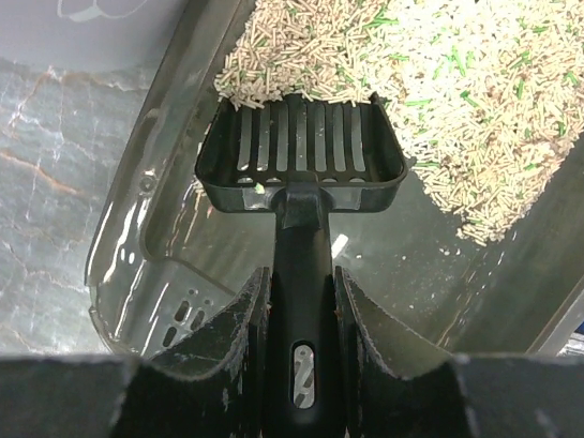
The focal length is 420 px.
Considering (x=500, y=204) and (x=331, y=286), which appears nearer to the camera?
(x=331, y=286)

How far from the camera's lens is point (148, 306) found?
21.9 centimetres

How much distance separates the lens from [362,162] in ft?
0.727

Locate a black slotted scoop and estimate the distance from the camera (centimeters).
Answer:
(303,147), 22.5 centimeters

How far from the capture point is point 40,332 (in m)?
0.304

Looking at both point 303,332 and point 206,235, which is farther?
point 206,235

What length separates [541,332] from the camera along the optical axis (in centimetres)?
23.2

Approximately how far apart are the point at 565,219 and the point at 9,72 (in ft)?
1.237

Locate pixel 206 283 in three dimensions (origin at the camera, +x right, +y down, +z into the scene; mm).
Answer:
(-45, 34, 224)

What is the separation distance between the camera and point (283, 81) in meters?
0.260

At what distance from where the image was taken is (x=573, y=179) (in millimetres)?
270

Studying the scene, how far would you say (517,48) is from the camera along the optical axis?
260 millimetres

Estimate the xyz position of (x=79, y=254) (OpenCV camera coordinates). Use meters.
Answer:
(-0.147, 0.025, 0.294)

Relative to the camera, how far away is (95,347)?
0.306m

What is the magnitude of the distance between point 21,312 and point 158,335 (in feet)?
0.480

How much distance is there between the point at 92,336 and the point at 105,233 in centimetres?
13.3

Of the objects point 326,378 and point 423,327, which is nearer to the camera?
point 326,378

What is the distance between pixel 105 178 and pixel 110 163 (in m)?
0.011
